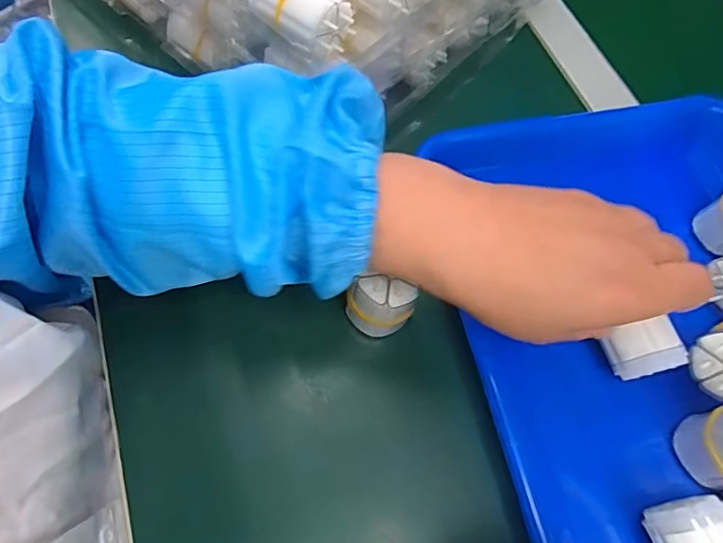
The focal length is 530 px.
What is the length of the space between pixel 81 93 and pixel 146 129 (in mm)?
42

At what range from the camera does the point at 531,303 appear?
249 mm

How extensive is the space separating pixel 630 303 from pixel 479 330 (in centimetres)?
10.1

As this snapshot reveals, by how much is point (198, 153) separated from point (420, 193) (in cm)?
10.3

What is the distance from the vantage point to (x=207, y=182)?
23.7 centimetres

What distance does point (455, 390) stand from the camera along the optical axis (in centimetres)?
35.4

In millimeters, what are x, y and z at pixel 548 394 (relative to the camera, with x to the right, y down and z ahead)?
(112, 75, 343)

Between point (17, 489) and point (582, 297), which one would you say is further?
point (582, 297)

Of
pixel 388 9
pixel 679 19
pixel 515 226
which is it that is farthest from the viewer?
pixel 679 19

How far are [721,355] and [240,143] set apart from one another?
0.282 meters

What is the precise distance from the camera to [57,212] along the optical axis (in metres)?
0.233

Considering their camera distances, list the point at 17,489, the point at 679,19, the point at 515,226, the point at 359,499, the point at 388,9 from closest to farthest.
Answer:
the point at 17,489 < the point at 515,226 < the point at 388,9 < the point at 359,499 < the point at 679,19

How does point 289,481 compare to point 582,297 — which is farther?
point 289,481

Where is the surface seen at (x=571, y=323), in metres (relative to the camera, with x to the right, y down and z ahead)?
(0.094, 0.023, 0.256)

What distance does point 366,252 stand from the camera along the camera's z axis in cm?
24.0

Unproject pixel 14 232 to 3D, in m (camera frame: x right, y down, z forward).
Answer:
(-0.144, -0.016, 0.203)

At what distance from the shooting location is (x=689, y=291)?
268 millimetres

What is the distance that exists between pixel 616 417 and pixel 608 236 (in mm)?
137

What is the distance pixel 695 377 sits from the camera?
327 millimetres

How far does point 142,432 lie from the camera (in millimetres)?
454

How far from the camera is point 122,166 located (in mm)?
228

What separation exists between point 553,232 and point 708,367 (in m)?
0.147

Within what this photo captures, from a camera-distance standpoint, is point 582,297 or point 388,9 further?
point 388,9
